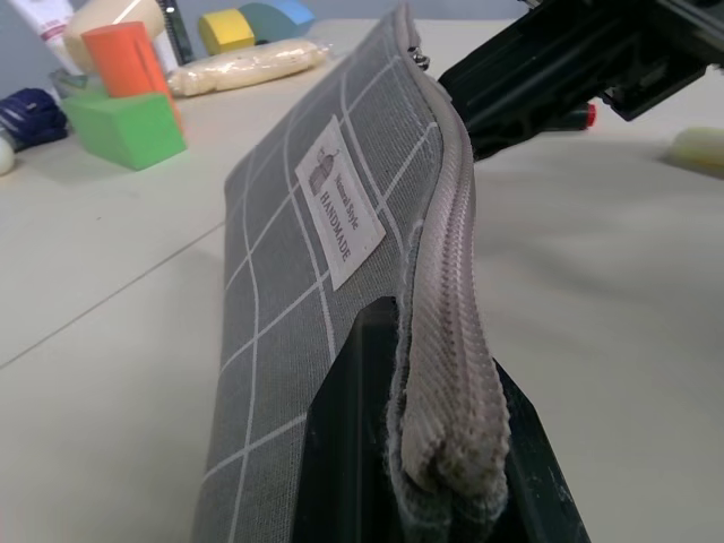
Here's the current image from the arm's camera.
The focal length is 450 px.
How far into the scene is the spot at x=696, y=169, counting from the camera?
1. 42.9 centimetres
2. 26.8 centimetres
2
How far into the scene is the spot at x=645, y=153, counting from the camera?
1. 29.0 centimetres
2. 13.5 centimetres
1
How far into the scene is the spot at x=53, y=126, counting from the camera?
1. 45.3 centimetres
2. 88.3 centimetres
1
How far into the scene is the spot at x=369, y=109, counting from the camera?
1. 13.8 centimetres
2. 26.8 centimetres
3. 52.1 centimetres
1
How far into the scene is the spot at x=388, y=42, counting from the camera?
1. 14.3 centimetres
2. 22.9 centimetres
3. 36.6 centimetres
1
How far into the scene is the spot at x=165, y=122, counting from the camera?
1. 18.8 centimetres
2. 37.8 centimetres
2
